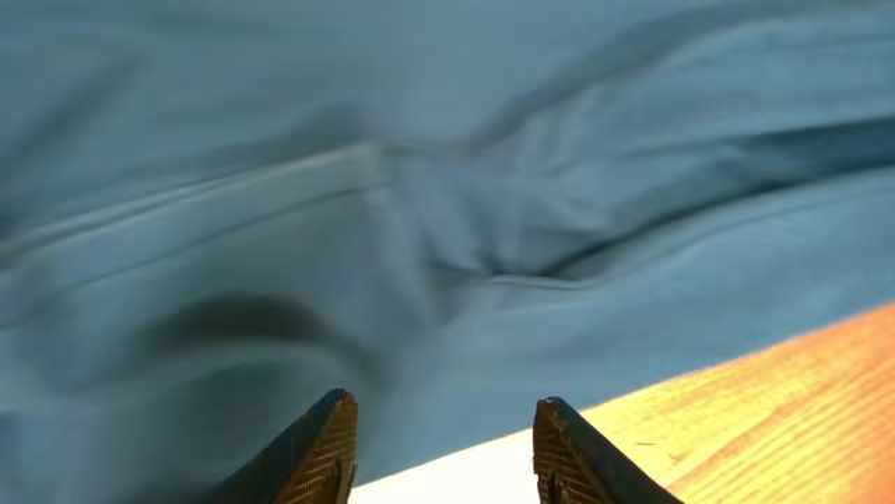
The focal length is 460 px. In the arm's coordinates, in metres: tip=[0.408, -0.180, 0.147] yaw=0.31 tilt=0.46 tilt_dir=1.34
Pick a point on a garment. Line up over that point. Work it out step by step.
Garment: pixel (464, 209)
Spot straight below the gripper: (376, 296)
Error right in the picture ~ 0.049 m
Error up in the picture ~ 0.047 m
Picture right, in the arm's axes = (cos(yaw), sin(yaw)) = (cos(0.31), sin(0.31)) = (0.952, 0.305)
Picture up, in the arm's axes = (-sin(yaw), cos(yaw)) = (-0.305, 0.952)
Move = error right * picture right + error up * picture up = 0.049 * (0.952, 0.305) + 0.047 * (-0.305, 0.952) = (0.032, 0.060) m
Goal = tip + move = (0.408, -0.180) + (0.032, 0.060) = (0.440, -0.120) m
Distance to move = sqrt(0.032**2 + 0.060**2) = 0.068 m
Lined up to begin with (within 0.02 m)? 0.068 >= 0.02, so no
